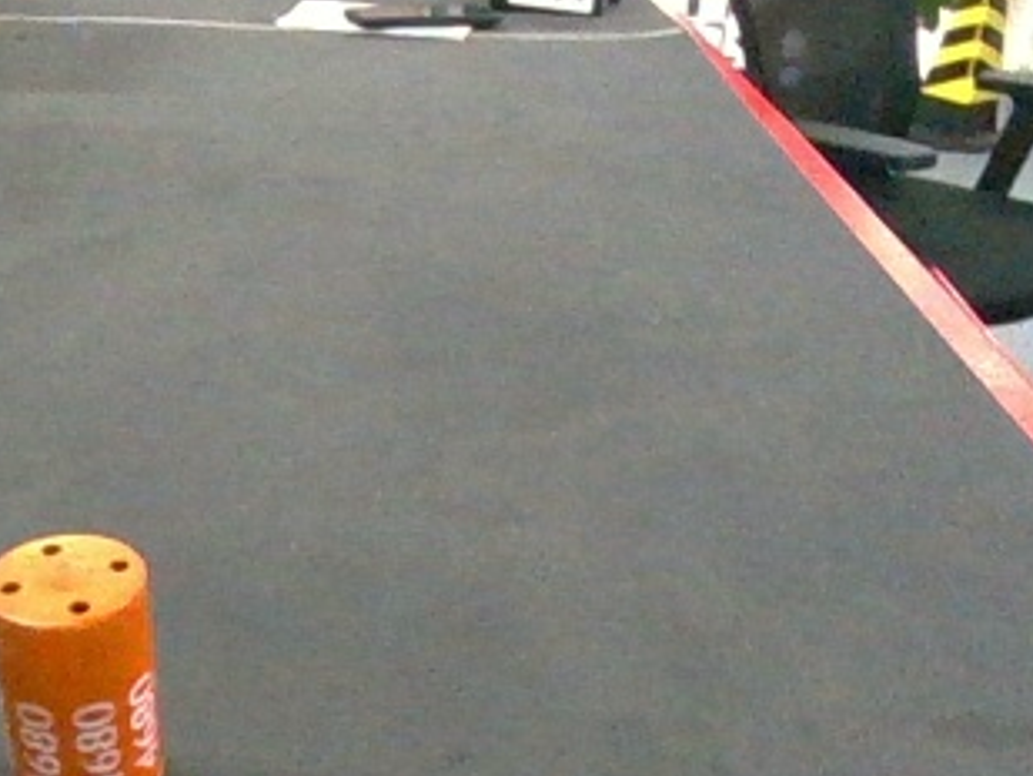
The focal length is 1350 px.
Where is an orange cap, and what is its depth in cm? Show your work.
Location: (78, 680)
Opposite edges: (3, 695), (159, 675)
Size in the image = √((159 − 3)² + (695 − 675)²) = 157 px
True size ≈ 4.3 cm
Distance = focal length × true size ÷ size in the image = 1350 × 4.3 ÷ 157 = 37.0 cm
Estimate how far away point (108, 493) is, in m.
0.574
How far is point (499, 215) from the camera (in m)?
0.923
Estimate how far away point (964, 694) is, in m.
0.465
